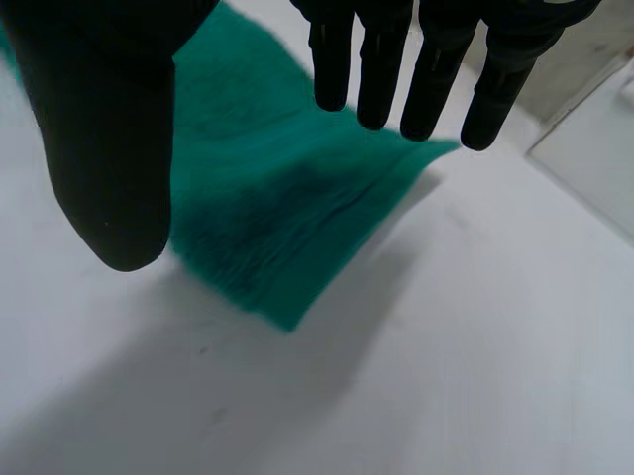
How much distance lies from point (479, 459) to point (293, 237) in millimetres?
129

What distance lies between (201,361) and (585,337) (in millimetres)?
252

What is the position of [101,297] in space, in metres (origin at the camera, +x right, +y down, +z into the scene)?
(-0.076, 0.023, 0.139)

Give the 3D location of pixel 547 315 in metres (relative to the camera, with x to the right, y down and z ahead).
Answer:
(0.154, 0.053, 0.255)

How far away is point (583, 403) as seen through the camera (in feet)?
0.709

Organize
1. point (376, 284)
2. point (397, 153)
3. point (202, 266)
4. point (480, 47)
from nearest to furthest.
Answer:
point (202, 266), point (376, 284), point (397, 153), point (480, 47)

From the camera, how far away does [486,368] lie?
201 millimetres

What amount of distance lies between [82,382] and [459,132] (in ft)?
1.245

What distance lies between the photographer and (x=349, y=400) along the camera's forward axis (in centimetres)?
15.7

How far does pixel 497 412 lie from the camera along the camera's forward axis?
185 mm

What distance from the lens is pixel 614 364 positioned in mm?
253

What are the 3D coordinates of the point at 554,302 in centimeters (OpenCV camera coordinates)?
(16.7, 4.7, 26.8)

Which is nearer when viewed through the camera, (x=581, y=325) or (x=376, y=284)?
(x=376, y=284)

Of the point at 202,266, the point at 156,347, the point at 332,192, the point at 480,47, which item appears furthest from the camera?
the point at 480,47

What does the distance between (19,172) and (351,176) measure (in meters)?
0.175

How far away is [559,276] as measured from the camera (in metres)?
0.294

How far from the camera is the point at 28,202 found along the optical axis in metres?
0.150

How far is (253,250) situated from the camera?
0.183 meters

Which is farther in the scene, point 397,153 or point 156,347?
point 397,153

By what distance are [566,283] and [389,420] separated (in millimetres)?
210

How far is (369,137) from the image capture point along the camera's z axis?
0.971 ft

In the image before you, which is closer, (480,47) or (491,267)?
(491,267)

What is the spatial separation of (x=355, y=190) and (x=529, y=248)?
0.155 m
